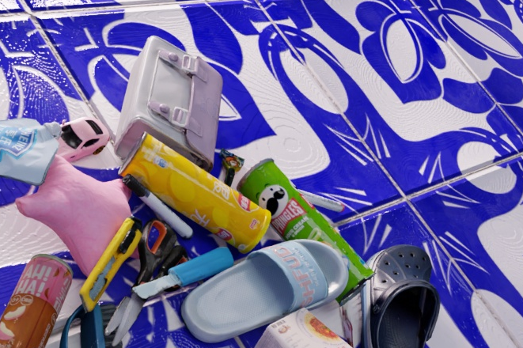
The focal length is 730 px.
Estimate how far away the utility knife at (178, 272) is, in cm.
93.4
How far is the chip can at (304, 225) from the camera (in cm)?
106.8
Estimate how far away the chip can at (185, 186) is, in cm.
100.7
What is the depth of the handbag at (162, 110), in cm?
108.2
